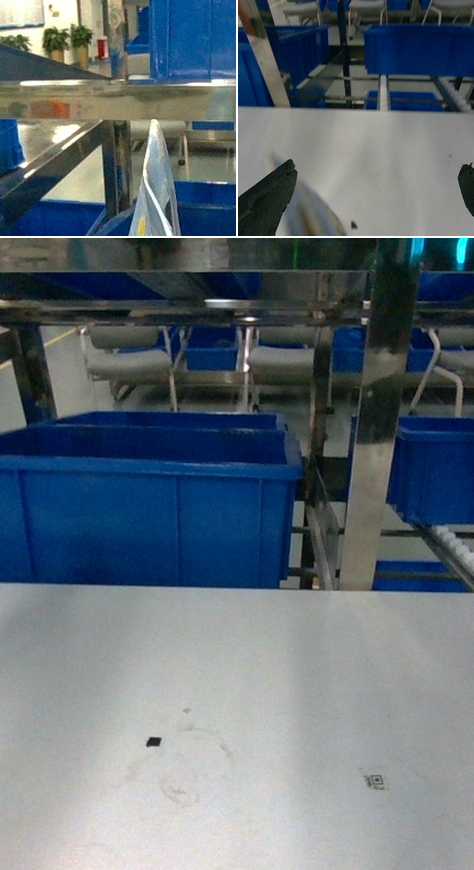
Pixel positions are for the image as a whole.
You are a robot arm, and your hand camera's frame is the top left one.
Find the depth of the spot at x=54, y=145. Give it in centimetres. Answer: Its depth is about 103.6 centimetres.
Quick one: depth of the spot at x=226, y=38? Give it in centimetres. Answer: I'd estimate 74.7 centimetres.
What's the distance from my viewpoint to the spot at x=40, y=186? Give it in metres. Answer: I'd say 0.876 metres.
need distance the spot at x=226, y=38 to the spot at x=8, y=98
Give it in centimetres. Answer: approx 38.1 centimetres
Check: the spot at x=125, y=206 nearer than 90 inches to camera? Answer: Yes.
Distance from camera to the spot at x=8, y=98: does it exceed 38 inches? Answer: No.
